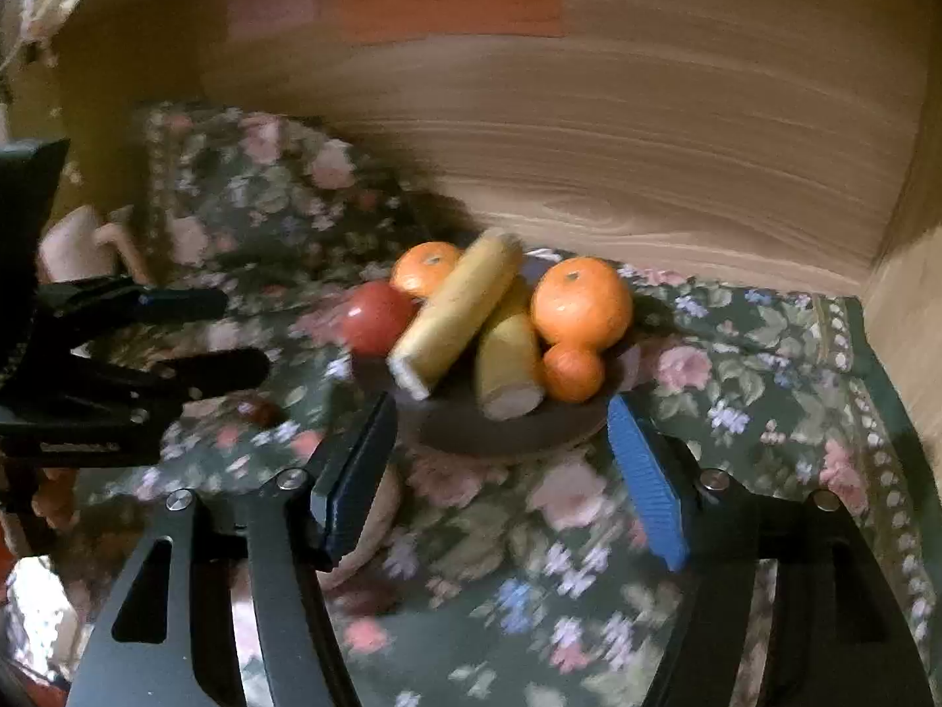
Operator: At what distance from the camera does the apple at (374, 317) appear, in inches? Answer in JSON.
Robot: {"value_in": 9}
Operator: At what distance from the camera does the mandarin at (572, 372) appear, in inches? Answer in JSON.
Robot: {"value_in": 9}
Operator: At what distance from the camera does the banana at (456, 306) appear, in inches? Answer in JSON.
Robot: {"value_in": 9}
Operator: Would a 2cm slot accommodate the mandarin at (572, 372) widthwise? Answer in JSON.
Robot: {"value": false}
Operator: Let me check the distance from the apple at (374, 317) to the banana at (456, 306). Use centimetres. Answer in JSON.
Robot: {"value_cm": 5}
